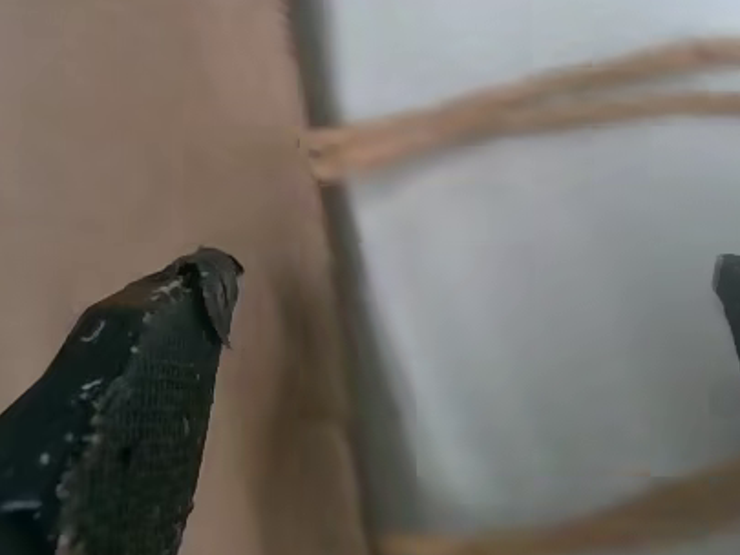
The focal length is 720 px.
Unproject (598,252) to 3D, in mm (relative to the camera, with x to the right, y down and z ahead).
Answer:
(35, -4, 108)

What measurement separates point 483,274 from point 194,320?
47 mm

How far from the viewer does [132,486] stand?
72 mm

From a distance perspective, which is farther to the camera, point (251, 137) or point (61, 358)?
point (251, 137)

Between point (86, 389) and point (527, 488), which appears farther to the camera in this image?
point (527, 488)

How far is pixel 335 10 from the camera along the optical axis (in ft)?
0.442

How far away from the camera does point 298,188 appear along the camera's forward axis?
12.0cm

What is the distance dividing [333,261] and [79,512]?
0.070 metres

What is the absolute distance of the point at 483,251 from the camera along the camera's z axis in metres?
0.116

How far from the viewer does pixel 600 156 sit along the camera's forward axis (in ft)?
0.357

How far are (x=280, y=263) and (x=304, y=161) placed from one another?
0.018 metres

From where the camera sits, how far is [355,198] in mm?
127

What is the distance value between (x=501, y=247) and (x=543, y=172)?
0.014 m

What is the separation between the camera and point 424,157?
12.2cm

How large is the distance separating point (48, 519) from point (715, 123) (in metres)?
0.097

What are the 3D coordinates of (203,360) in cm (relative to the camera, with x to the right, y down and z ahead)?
(-2.1, 1.0, 9.4)

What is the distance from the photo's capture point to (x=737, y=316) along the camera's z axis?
88 millimetres

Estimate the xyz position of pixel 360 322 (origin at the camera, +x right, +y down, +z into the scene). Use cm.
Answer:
(-0.1, 0.7, 12.4)

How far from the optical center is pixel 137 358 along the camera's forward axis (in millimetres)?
73

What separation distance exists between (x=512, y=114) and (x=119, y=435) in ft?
0.255

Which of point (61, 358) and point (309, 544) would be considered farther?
point (309, 544)
